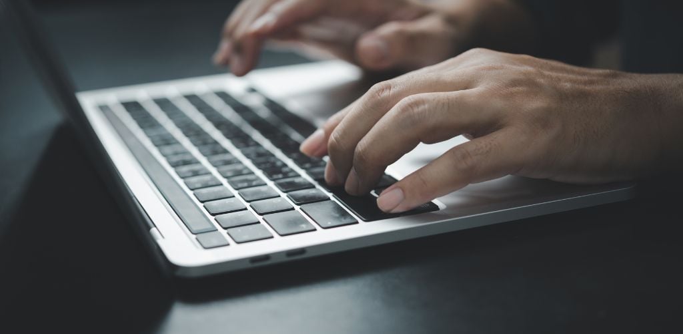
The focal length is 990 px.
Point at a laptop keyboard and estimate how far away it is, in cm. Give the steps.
Pixel: (251, 173)
Opposite edges: (101, 107), (436, 209)
Size in pixels = √((436 - 101)² + (209 - 107)²) = 350 px
Real size ≈ 20.0 cm
Distance = focal length · real size / size in pixels = 990 · 20.0 / 350 = 56.6 cm
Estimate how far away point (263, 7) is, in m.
0.819
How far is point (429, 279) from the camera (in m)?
0.462
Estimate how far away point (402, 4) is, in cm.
82.6
